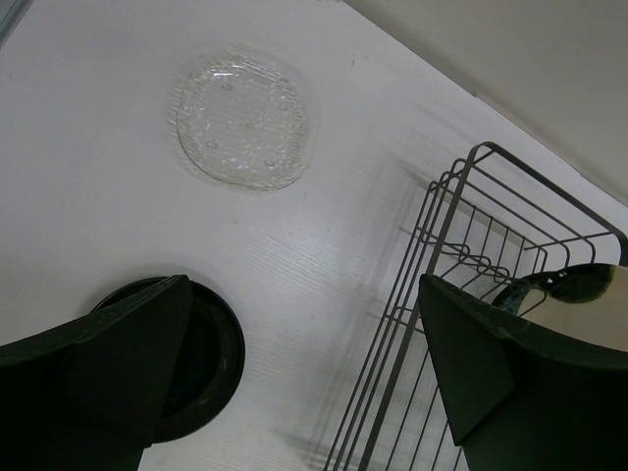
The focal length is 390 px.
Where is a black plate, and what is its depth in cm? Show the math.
Position in the image: (210, 362)
Endpoints: (191, 432), (223, 300)
Span in pixels = √((223 - 191)² + (432 - 300)²) = 136 px
Real span ≈ 12.6 cm
Distance = focal length · real span / span in pixels = 390 · 12.6 / 136 = 36.1 cm
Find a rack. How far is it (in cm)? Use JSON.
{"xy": [496, 225], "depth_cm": 52.0}
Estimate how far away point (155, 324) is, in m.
0.12
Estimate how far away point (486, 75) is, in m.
0.49
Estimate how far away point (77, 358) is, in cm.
7.8
